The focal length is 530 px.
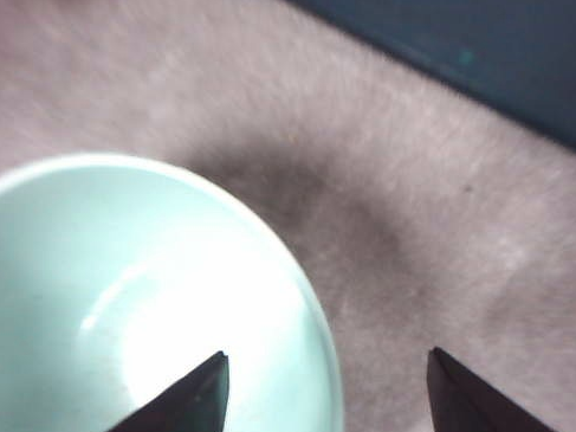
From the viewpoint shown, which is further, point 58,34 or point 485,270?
point 58,34

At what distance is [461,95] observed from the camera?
0.168 m

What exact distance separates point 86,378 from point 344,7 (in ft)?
0.490

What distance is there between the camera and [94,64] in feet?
0.657

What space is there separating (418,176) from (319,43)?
56 millimetres

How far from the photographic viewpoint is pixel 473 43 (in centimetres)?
16.5

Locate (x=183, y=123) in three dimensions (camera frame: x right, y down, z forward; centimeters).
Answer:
(-3.6, -3.2, 19.0)

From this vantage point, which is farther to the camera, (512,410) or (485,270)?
(485,270)

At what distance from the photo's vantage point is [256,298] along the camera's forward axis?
0.174m

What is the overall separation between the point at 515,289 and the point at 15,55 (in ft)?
0.638

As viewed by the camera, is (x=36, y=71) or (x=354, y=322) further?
(x=36, y=71)

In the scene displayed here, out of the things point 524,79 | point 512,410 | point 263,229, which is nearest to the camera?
point 512,410

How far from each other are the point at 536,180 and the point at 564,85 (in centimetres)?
2.9

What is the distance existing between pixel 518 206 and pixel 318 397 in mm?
84

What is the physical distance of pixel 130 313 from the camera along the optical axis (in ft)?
0.596

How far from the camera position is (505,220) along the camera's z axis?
0.162m

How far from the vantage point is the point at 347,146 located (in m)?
0.176

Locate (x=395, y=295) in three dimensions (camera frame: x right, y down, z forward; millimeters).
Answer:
(34, 25, 168)

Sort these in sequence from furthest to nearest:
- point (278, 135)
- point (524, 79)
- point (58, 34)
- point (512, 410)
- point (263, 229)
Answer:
point (58, 34) > point (278, 135) > point (524, 79) > point (263, 229) > point (512, 410)

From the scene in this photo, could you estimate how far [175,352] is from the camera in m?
0.181

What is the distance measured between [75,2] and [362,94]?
11.1 cm

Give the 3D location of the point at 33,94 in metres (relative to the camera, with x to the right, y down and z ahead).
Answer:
(-0.092, -0.044, 0.205)

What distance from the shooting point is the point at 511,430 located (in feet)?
0.265
